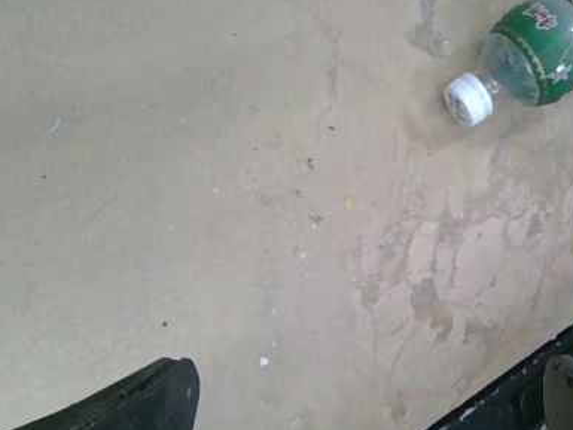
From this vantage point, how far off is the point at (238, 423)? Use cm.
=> 33.9 cm
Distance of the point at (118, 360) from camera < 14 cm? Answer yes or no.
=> no
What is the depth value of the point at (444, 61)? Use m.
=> 0.423 m
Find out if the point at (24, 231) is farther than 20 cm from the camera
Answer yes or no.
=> yes
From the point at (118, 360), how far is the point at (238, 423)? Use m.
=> 0.073 m
